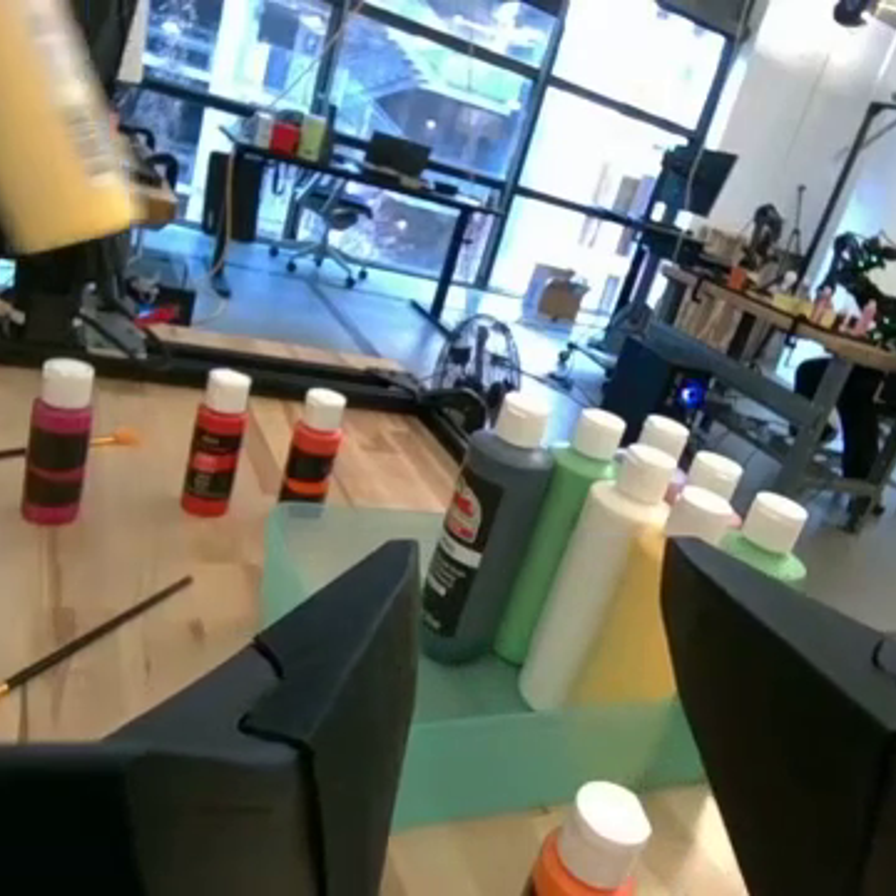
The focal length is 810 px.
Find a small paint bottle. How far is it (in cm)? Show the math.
Position in the image: (65, 414)
Edge pixels: (47, 523), (70, 360)
Apparent size = √((70 - 47)² + (523 - 360)²) = 165 px
Actual size ≈ 10.2 cm
Distance from the camera = focal length × actual size / apparent size = 810 × 10.2 / 165 = 50.1 cm
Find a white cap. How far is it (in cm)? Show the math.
Position in the image: (606, 832)
Edge pixels: (568, 819), (640, 853)
Apparent size = √((640 - 568)² + (853 - 819)²) = 80 px
Actual size ≈ 2.5 cm
Distance from the camera = focal length × actual size / apparent size = 810 × 2.5 / 80 = 25.3 cm
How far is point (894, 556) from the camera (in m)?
3.485
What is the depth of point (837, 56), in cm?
486.1
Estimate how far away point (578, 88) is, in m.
4.890
